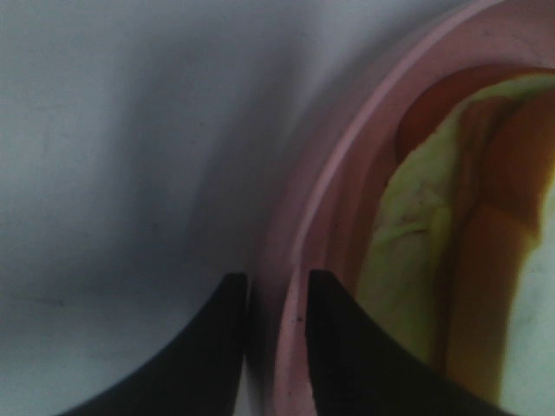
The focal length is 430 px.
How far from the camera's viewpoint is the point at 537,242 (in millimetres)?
120

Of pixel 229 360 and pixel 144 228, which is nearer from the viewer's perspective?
pixel 229 360

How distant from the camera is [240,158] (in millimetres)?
131

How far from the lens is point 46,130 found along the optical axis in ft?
0.348

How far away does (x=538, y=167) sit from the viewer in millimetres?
116

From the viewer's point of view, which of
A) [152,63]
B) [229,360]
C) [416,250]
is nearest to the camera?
[229,360]

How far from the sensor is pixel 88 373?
12.3 cm

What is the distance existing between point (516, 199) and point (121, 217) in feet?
0.354

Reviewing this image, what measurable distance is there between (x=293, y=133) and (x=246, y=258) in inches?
1.69

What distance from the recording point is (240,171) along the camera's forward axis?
0.132 metres

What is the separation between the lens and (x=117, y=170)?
11.6cm

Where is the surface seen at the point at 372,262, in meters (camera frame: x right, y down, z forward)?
(0.030, 0.022, 0.136)

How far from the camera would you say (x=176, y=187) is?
12.4 centimetres

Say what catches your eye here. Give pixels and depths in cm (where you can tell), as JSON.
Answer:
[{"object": "round pink plate", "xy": [333, 173]}, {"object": "sandwich", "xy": [416, 226], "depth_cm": 13.6}]

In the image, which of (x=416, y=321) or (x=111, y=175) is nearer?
(x=111, y=175)

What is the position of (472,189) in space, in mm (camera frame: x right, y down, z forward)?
(57, -1, 127)

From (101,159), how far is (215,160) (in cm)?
3.1
